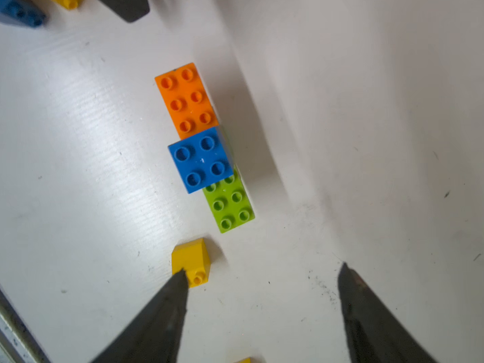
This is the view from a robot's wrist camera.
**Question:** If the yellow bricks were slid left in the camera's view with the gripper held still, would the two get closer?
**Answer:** No

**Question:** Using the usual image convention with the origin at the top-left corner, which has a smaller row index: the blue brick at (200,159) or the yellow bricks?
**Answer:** The blue brick

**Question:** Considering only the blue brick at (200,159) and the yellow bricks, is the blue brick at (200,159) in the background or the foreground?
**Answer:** The foreground

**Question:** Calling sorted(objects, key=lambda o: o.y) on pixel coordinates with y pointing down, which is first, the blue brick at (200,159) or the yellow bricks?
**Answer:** The blue brick

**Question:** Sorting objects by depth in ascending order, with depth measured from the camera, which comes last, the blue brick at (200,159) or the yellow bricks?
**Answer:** The yellow bricks

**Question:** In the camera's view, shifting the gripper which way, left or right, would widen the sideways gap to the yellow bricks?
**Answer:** Right

